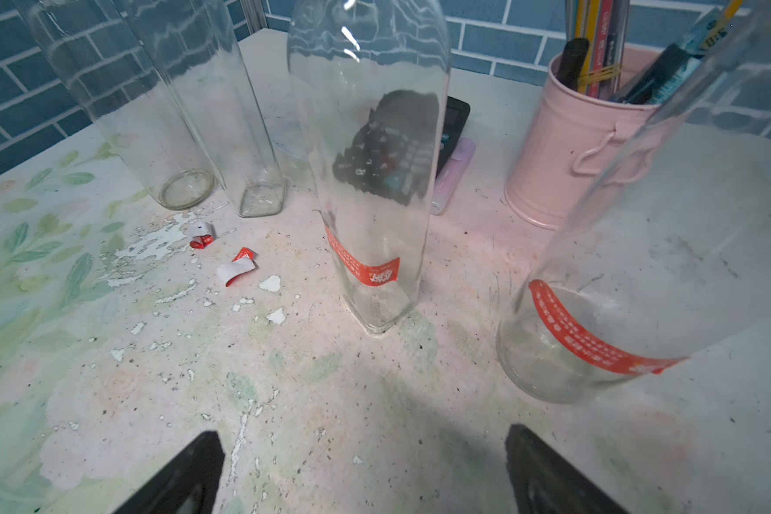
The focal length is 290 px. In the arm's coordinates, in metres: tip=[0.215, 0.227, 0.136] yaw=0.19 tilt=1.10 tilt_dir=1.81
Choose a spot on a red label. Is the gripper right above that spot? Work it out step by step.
Red label: at (363, 268)
Where the gripper would land: (375, 474)
Gap right in the image ≈ 0.000 m
Gap up in the image ≈ 0.093 m
Image right, in the arm's axes = (cos(yaw), sin(yaw)) = (cos(0.19), sin(0.19)) = (0.982, 0.189)
Image up, in the arm's axes = (-sin(yaw), cos(yaw)) = (-0.189, 0.982)
Move = gap right × image right + gap up × image up = 0.000 × (0.982, 0.189) + 0.093 × (-0.189, 0.982) = (-0.018, 0.091) m
Target = tip + move = (0.215, 0.227) + (-0.018, 0.091) = (0.197, 0.318) m
Length of the move = √((-0.018)² + 0.091²) = 0.093 m
Lined up (within 0.02 m)? 0.093 ≥ 0.02, so no
